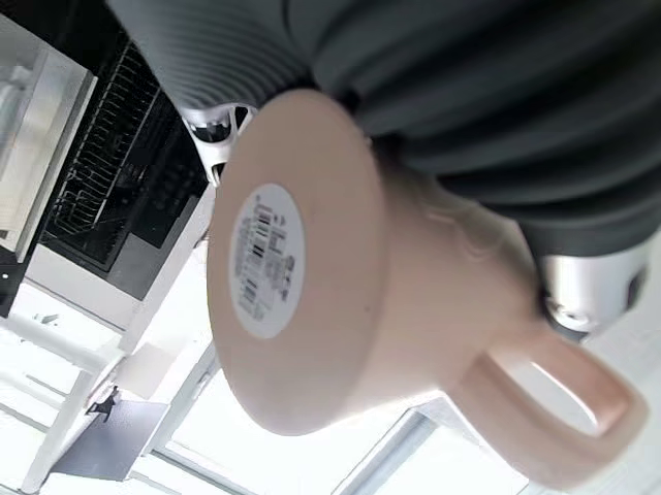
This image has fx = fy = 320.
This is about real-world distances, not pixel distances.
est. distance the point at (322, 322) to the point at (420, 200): 1.2 inches.
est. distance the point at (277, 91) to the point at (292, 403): 2.9 inches.
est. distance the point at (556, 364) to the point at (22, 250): 25.1 inches.
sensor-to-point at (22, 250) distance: 18.2 inches.
